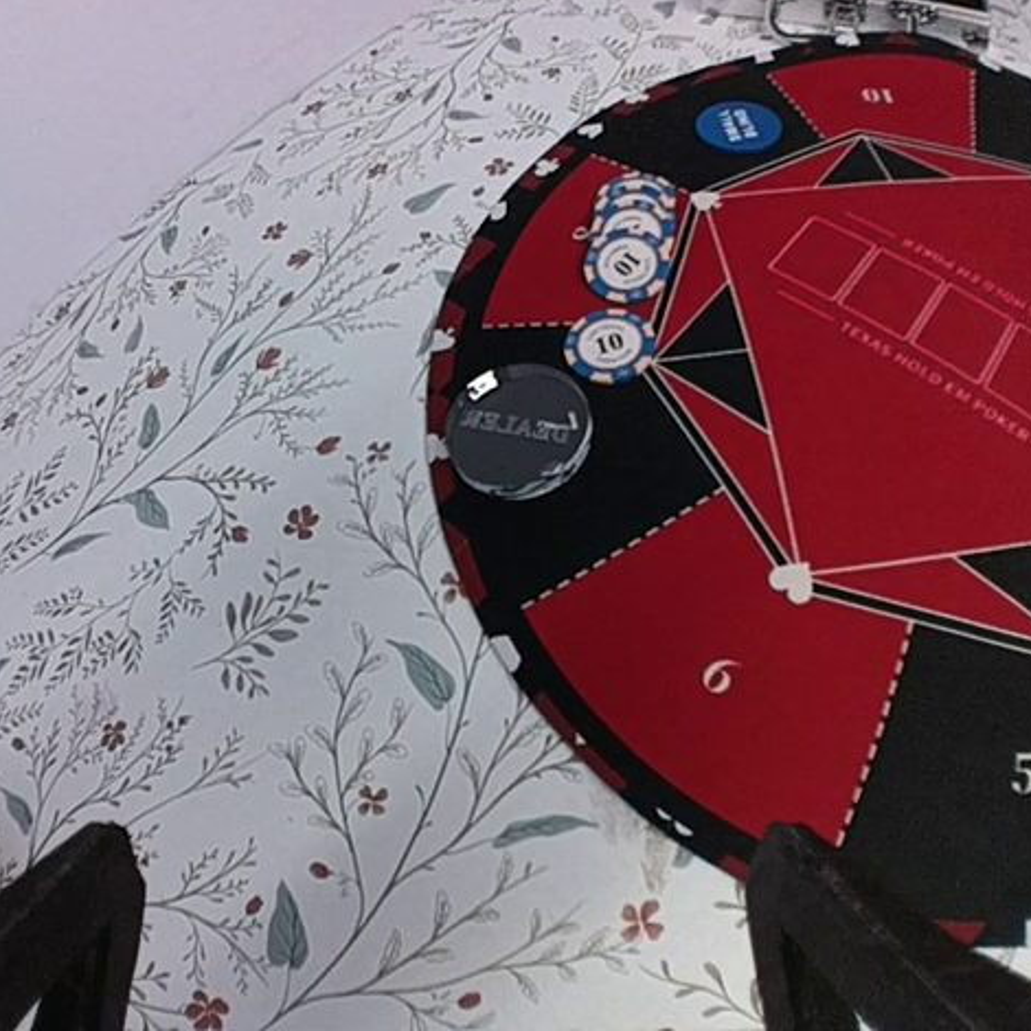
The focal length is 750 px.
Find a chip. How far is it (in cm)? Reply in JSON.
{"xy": [518, 422], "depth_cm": 30.0}
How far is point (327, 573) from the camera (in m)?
0.305
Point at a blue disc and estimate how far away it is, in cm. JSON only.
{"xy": [733, 126], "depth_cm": 36.0}
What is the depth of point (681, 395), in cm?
29.2
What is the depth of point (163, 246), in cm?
47.0
